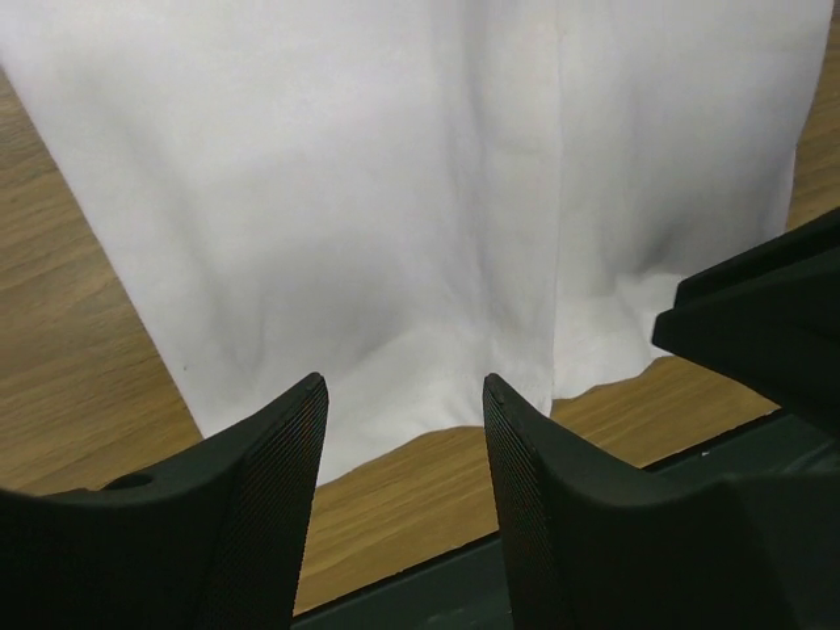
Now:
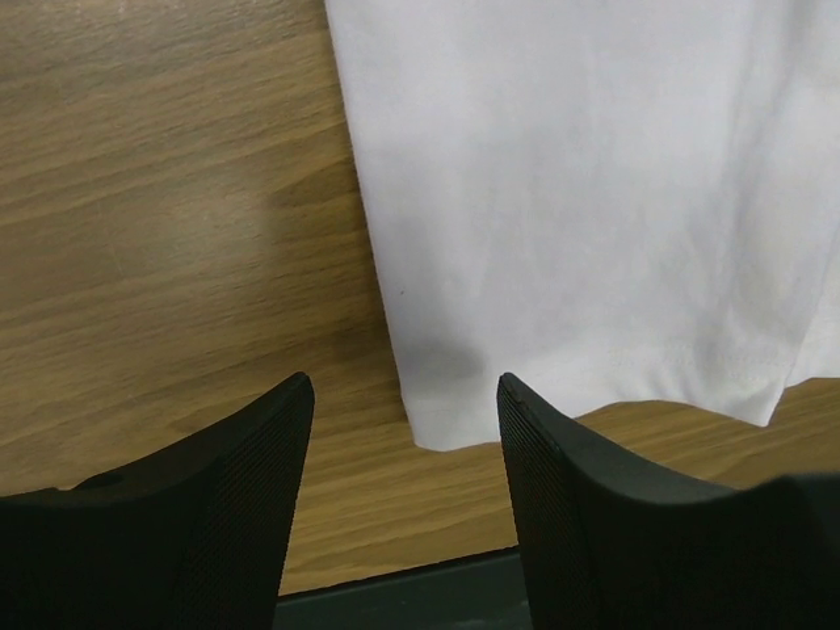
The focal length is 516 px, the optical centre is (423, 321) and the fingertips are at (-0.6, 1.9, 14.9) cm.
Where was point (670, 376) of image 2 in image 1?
[464, 403]
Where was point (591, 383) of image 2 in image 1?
[398, 418]
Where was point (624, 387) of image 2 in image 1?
[427, 418]
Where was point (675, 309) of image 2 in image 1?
[451, 346]
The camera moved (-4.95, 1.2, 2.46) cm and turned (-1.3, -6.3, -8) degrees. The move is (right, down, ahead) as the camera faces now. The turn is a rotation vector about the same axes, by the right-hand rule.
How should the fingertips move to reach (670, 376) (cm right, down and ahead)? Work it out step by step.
Match in image 1: (464, 403)
Lens distortion: small
Without the rotation = (464, 403) rotated by (1.3, 6.3, 8) degrees = (510, 401)
Disparity in x = 510 - 670 = -160 px
Pixels from centre = 510 - 423 = 87 px
Depth = (focal length * move right - pixels from centre * move ahead) / disparity = (516 * (-4.95) - 87 * 2.46) / (-160) = (-2554.2 - 214.02) / (-160) = -2768.22 / (-160) = 17.3 cm
Right of the camera = (x - centre x) * depth / focal length = (670 - 423) * 17.3 / 516 = 8.3 cm
Down from the camera = (y - centre y) * depth / focal length = (376 - 321) * 17.3 / 516 = 1.8 cm
Offset = (right, down, depth) - fingertips = (8.3, 1.8, 17.3) - (-0.6, 1.9, 14.9) = (8.9, -0.1, 2.4) cm
Between the fingers? no
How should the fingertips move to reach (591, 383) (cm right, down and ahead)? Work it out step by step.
Match in image 1: (398, 418)
Lens distortion: small
Without the rotation = (398, 418) rotated by (1.3, 6.3, 8) degrees = (442, 405)
Disparity in x = 442 - 591 = -149 px
Pixels from centre = 442 - 423 = 19 px
Depth = (focal length * move right - pixels from centre * move ahead) / disparity = (516 * (-4.95) - 19 * 2.46) / (-149) = (-2554.2 - 46.74) / (-149) = -2600.94 / (-149) = 17.5 cm
Right of the camera = (x - centre x) * depth / focal length = (591 - 423) * 17.5 / 516 = 5.7 cm
Down from the camera = (y - centre y) * depth / focal length = (383 - 321) * 17.5 / 516 = 2.1 cm
Offset = (right, down, depth) - fingertips = (5.7, 2.1, 17.5) - (-0.6, 1.9, 14.9) = (6.3, 0.2, 2.6) cm
Between the fingers? no
